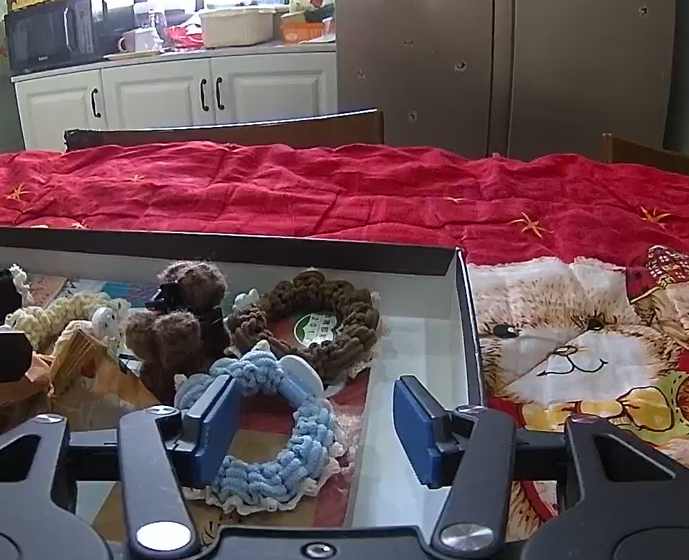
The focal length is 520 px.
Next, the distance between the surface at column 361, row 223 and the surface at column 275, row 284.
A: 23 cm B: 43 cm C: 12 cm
C
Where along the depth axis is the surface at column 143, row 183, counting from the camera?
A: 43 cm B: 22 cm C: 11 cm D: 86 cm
A
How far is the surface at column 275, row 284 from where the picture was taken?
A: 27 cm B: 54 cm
A
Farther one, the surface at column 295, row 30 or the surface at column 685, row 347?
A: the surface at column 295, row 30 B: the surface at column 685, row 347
A
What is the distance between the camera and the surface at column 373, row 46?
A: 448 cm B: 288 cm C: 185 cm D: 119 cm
D
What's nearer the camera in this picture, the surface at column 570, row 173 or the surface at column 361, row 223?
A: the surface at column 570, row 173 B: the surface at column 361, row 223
B
